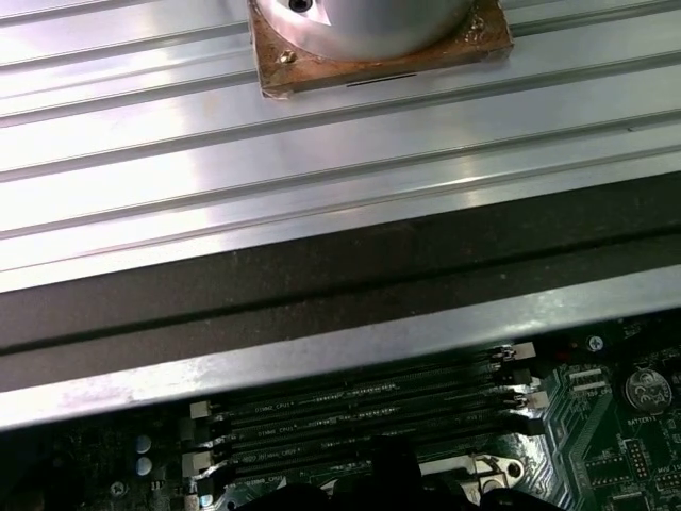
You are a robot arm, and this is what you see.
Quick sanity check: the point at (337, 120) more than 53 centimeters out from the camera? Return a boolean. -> False
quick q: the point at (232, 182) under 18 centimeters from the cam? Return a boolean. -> False
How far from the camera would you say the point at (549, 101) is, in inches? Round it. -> 10 inches.
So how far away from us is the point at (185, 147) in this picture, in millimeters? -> 259 millimeters.
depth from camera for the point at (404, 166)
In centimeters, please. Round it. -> 25 centimeters.
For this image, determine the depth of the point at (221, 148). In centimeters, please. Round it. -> 26 centimeters.
